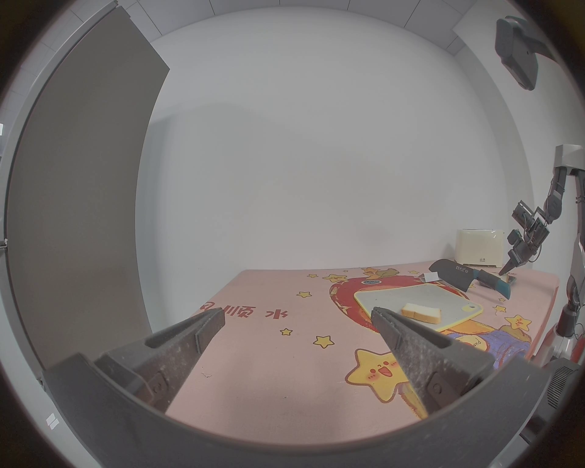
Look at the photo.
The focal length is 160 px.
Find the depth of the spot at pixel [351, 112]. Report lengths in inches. 23.8 inches
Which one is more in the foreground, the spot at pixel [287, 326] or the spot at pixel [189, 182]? the spot at pixel [287, 326]
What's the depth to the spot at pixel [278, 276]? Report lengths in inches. 21.3 inches
